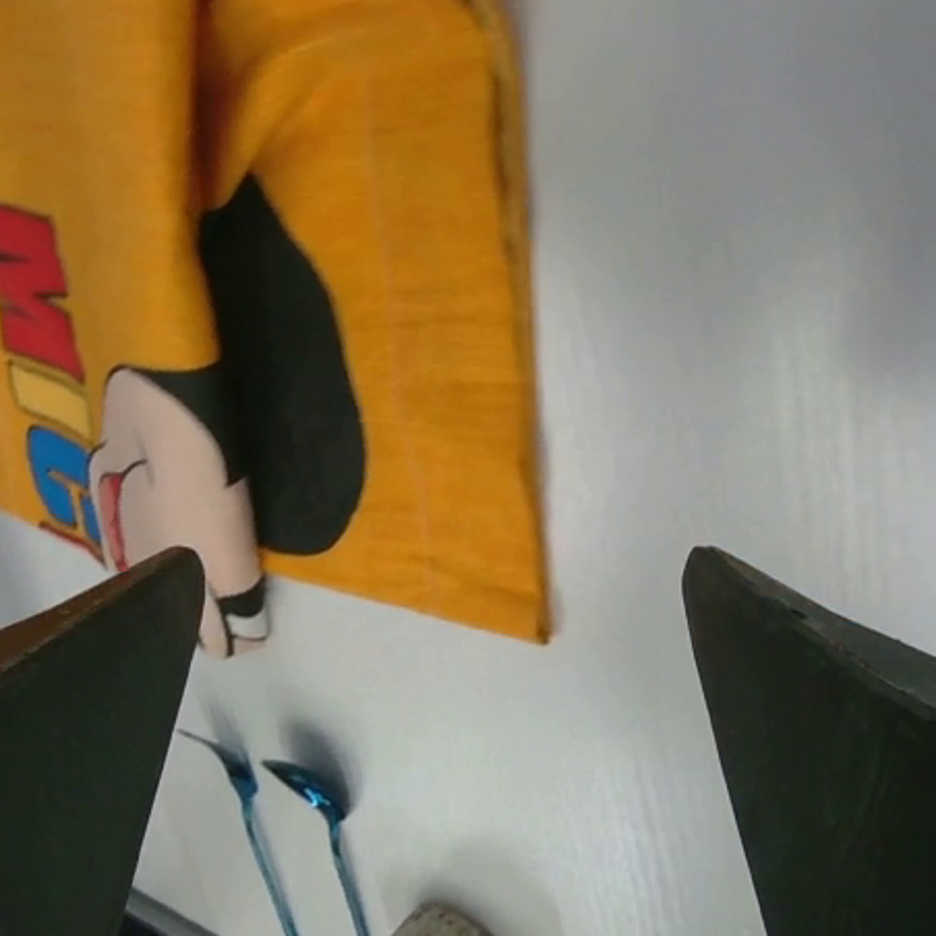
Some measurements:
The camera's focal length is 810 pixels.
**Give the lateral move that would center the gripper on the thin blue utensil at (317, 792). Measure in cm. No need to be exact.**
I'd say 6 cm to the left.

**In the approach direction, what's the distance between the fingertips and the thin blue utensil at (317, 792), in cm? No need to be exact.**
4 cm ahead.

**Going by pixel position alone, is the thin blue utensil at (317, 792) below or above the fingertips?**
In the picture, the thin blue utensil at (317, 792) is below the fingertips.

